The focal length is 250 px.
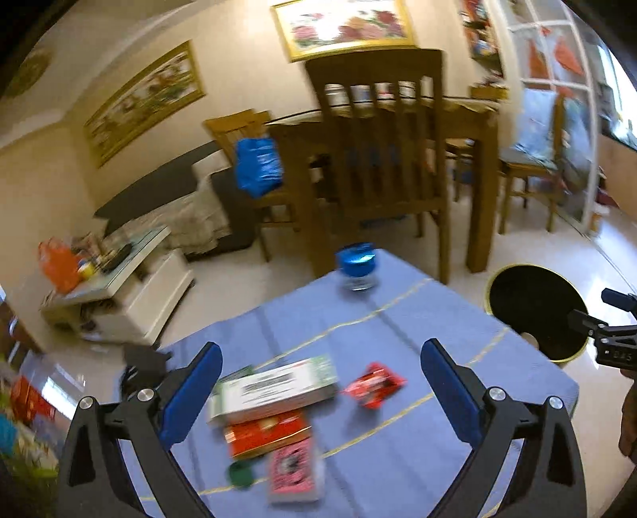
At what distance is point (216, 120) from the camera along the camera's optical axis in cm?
100.1

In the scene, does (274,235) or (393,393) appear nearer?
(393,393)

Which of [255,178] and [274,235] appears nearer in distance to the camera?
[255,178]

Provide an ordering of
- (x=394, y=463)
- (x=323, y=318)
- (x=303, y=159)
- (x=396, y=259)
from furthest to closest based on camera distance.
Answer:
(x=303, y=159) → (x=396, y=259) → (x=323, y=318) → (x=394, y=463)

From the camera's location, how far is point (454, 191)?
1.708 m

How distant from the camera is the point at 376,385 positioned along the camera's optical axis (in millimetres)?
222

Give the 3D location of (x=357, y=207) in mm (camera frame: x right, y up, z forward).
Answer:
(121, 220, 776)

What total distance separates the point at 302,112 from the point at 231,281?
1.021 meters

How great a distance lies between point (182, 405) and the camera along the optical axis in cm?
6.7

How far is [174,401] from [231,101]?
2.413 meters

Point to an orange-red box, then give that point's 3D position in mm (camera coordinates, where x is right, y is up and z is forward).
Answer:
(267,432), at (-56, -168, 216)

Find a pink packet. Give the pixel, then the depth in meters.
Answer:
[293, 470], 0.175 meters

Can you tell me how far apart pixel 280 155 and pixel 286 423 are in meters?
0.731

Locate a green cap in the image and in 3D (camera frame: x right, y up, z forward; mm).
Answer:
[241,474], at (-85, -216, 188)

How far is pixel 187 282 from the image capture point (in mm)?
1374

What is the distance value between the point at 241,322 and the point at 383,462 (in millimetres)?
300

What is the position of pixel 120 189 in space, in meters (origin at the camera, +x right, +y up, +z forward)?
(-2.455, 1.044, 2.102)

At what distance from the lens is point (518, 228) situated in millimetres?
1128

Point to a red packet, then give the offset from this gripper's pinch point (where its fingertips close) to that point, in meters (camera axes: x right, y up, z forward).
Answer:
(374, 385), offset (0.054, -0.074, 0.090)

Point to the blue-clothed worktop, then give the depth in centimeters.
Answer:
[398, 327], 31.1 centimeters

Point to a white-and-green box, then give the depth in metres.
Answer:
(279, 385), 0.240 metres

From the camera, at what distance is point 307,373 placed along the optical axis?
245mm

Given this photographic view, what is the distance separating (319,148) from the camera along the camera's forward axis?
0.690 meters
